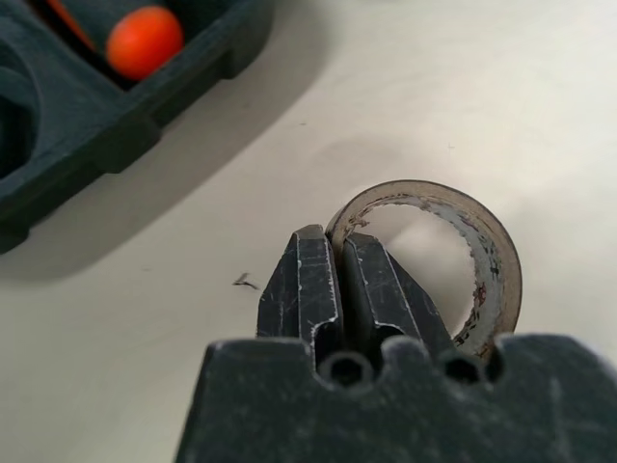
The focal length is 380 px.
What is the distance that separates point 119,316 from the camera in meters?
0.110

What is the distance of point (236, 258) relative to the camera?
0.112 m

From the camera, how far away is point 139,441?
0.334 ft

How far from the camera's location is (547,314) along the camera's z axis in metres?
0.100

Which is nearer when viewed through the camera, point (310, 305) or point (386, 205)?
point (310, 305)

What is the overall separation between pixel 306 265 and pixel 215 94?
0.071m

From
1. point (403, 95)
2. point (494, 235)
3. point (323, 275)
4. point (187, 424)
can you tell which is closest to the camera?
point (187, 424)

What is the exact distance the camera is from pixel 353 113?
12.4 cm

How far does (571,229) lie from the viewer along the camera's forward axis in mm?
108

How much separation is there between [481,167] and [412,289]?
5.7 centimetres

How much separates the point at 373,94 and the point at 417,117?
0.055 feet

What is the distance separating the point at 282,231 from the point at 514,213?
0.219 feet

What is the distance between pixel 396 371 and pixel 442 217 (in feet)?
0.215

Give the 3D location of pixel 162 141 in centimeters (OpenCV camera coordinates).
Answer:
(-4.5, -2.9, 12.1)

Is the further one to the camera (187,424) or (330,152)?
(330,152)

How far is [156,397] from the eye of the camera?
10.5 cm

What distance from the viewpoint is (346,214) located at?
111 millimetres

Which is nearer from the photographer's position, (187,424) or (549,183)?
(187,424)

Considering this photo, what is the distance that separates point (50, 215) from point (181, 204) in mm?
40

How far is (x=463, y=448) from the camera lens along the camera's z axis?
1.75 inches

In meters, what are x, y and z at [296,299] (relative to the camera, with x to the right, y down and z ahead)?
(-0.001, 0.013, 0.074)

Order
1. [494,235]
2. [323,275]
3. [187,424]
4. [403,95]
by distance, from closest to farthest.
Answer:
[187,424], [323,275], [494,235], [403,95]

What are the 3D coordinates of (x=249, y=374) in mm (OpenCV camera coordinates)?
(-8, 21, 55)
